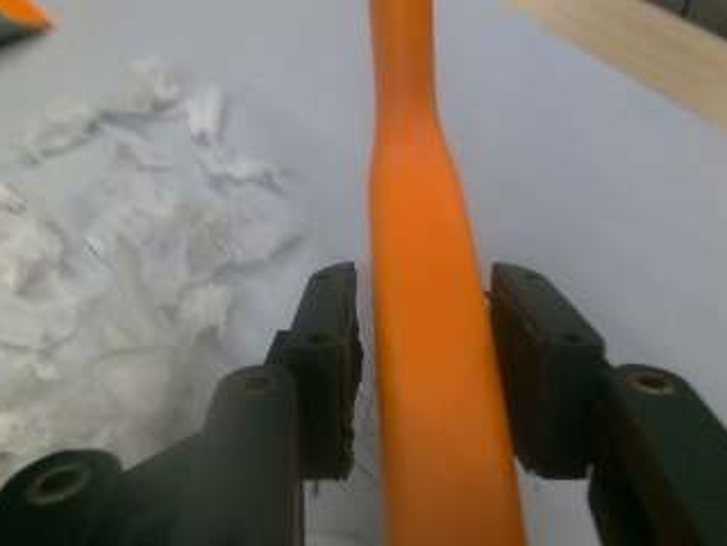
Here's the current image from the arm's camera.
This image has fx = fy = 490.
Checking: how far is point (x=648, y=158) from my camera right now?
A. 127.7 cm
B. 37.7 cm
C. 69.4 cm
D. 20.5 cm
D. 20.5 cm
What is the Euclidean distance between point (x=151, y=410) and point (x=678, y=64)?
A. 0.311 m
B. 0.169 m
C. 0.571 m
A. 0.311 m
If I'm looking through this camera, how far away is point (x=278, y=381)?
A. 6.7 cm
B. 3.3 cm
A. 6.7 cm
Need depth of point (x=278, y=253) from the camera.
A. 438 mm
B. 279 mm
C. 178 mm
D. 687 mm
C. 178 mm
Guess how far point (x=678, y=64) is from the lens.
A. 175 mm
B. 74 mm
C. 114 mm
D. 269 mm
D. 269 mm
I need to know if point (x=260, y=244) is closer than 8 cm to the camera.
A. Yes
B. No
B. No
